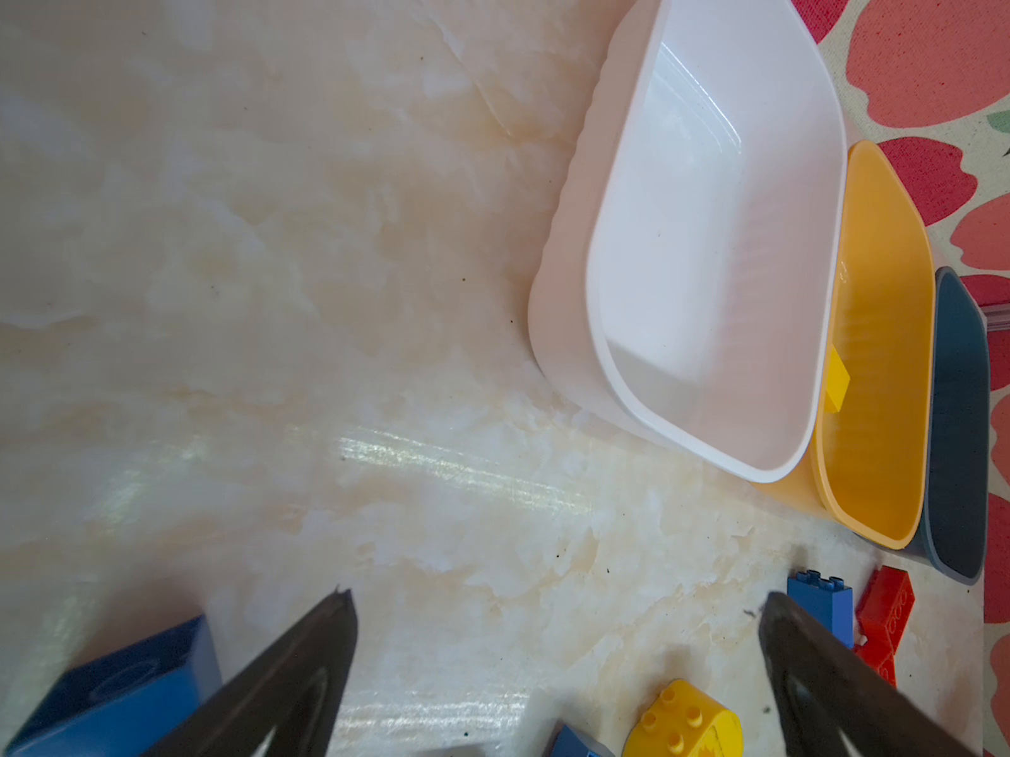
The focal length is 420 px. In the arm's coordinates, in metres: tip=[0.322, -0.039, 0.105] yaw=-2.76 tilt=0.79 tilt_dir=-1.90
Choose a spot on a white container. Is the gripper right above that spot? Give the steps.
White container: pixel (706, 250)
Spot straight below the gripper: (425, 526)
Error right in the image ≈ 0.182 m
Error up in the image ≈ 0.144 m
Image right, in the arm's axes = (cos(yaw), sin(yaw)) = (cos(-2.76), sin(-2.76)) = (-0.928, -0.372)
Image up, in the arm's axes = (-sin(yaw), cos(yaw)) = (0.372, -0.928)
Move = error right · image right + error up · image up = 0.182 · (-0.928, -0.372) + 0.144 · (0.372, -0.928) = (-0.115, -0.201) m
Goal = tip + move = (0.322, -0.039) + (-0.115, -0.201) = (0.207, -0.240) m
Distance to move = √((-0.115)² + (-0.201)²) = 0.232 m
Lined up (within 0.02 m)? 0.232 ≥ 0.02, so no
